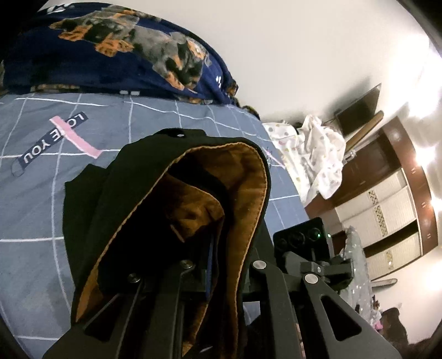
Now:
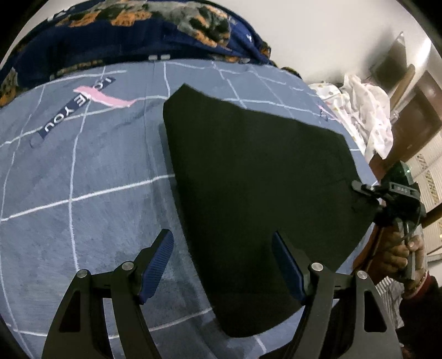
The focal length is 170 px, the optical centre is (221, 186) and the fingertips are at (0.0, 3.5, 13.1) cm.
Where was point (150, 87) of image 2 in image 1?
[114, 134]
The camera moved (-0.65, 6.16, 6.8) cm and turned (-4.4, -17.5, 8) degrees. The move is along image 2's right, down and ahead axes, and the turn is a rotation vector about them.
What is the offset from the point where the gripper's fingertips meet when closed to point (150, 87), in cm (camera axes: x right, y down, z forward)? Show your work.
Same point in image 1: (114, 134)
Lens distortion: too large to triangulate
Estimated depth ≈ 20.7 cm
Right of the camera ≈ -10.6 cm
Down from the camera ≈ -14.9 cm
Offset = (right, down, depth) − fingertips = (-10.6, -14.9, 20.7) − (0.0, 3.5, 13.1) = (-10.6, -18.4, 7.6) cm
Between the fingers? no
